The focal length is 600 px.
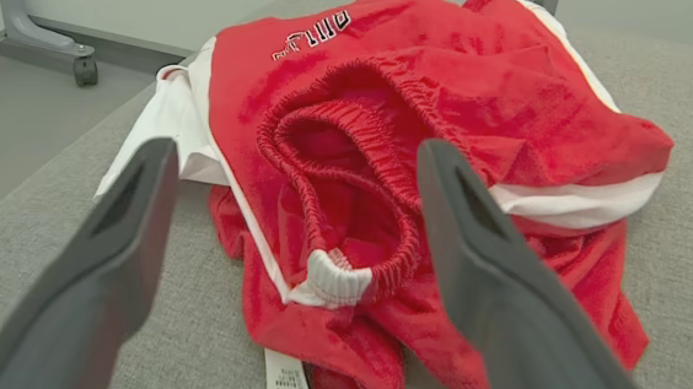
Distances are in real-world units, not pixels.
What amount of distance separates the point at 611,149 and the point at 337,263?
0.388 ft

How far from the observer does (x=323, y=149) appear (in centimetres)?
23.2

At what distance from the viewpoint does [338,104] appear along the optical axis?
22.7 cm

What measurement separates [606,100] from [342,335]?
0.205 meters

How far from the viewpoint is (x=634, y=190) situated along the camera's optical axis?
0.259 metres

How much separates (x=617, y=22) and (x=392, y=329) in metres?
0.685

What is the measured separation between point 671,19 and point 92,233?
0.813 m

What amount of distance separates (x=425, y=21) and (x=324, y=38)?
0.054 metres

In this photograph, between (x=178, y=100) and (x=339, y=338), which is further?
(x=178, y=100)

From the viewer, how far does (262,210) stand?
23.2cm

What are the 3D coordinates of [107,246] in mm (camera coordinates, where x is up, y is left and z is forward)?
(-7, 33, 81)

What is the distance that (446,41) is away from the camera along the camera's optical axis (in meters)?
0.304

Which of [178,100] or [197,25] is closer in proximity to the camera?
[178,100]

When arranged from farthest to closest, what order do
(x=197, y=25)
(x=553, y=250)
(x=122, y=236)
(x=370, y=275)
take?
(x=197, y=25) → (x=553, y=250) → (x=370, y=275) → (x=122, y=236)

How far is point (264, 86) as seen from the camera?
0.249 meters

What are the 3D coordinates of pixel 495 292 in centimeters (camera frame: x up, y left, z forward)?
(-1.3, -2.0, 8.7)

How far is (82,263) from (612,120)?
224 mm

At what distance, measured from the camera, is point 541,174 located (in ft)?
0.779

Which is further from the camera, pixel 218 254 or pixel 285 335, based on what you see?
pixel 218 254

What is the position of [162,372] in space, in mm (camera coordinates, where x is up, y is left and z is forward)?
(-65, 68, 223)

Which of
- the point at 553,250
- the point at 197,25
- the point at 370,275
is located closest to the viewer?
the point at 370,275

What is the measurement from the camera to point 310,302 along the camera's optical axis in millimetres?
204

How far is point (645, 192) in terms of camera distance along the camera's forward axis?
0.855 feet
